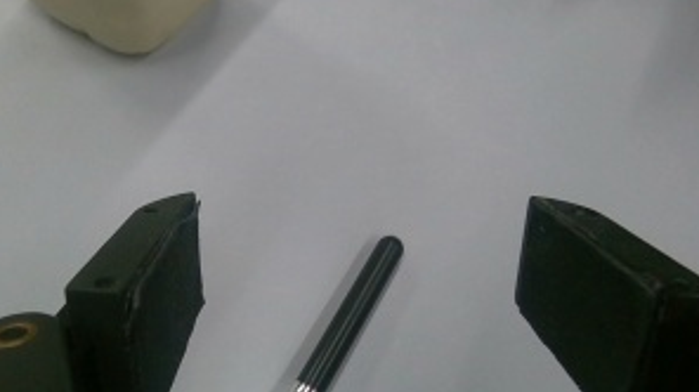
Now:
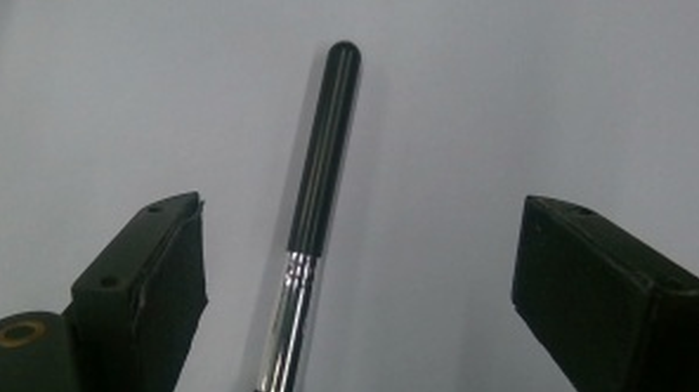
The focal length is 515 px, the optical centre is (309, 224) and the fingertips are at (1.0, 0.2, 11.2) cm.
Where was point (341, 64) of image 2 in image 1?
[385, 253]
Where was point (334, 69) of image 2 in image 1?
[379, 256]
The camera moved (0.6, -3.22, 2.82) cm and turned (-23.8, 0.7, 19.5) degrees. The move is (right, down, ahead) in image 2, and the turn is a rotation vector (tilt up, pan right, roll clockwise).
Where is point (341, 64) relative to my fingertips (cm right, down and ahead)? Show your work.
In image 1: (385, 253)
Lens distortion: small
Without the rotation = (385, 253) rotated by (23.8, -0.7, -19.5) degrees = (351, 6)
Shift in y = 6 - 64 = -58 px
Pixels from centre = 6 - 224 = -218 px
Depth = (focal length × move down - pixels from centre × move ahead) / shift = (515 × (-3.22) - (-218) × 2.82) / (-58) = (-1658.3 - (-614.76)) / (-58) = -1043.54 / (-58) = 18.0 cm
Right of the camera = (x - centre x) × depth / focal length = (341 - 309) × 18.0 / 515 = 1.1 cm
Down from the camera = (y - centre y) × depth / focal length = (64 - 224) × 18.0 / 515 = -5.6 cm
From the fingertips = (right, down, depth) - fingertips = (1.1, -5.6, 18.0) - (1.0, 0.2, 11.2) = (0.1, -5.8, 6.8) cm
If I closed now, would that point be between the fingertips? no
